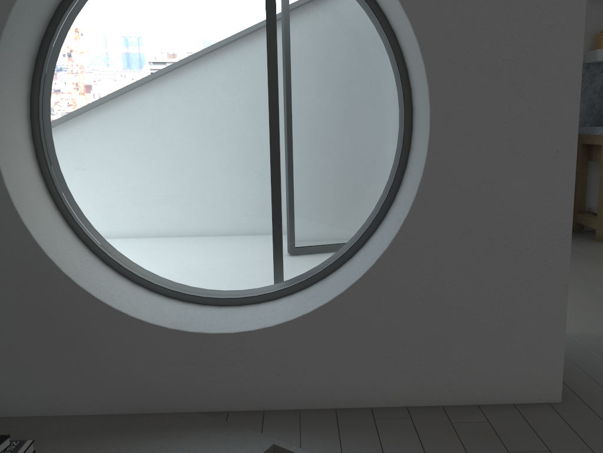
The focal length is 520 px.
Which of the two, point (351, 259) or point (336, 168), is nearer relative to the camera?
point (351, 259)

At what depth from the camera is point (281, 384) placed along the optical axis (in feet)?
6.23

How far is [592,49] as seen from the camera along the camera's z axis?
4658 millimetres

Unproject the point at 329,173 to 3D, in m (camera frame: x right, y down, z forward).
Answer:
(2.61, -3.52, 48.77)

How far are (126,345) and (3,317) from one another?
44 centimetres

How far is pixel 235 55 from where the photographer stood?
21425 mm

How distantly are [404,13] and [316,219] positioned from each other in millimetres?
47171

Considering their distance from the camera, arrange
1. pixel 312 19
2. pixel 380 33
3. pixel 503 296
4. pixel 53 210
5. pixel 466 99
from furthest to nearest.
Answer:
pixel 312 19 → pixel 380 33 → pixel 53 210 → pixel 503 296 → pixel 466 99

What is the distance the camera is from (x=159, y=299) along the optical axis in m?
2.06

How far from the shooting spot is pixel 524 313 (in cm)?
187

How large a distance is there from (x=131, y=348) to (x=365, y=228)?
3.24ft

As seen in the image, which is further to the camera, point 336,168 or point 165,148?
point 336,168

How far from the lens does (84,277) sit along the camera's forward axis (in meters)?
1.89

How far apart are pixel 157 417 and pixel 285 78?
37.2 meters

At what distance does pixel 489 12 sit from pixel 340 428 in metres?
1.47

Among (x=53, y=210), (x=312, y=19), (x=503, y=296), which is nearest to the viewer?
(x=503, y=296)

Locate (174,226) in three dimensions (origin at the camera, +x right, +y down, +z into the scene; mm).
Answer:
(-5318, 641, 21773)

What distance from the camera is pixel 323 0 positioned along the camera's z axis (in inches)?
1808

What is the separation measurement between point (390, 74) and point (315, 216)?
47.7ft

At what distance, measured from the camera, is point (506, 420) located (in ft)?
5.96

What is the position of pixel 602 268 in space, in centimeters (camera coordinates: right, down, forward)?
(211, 40, 366)

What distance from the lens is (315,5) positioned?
151ft
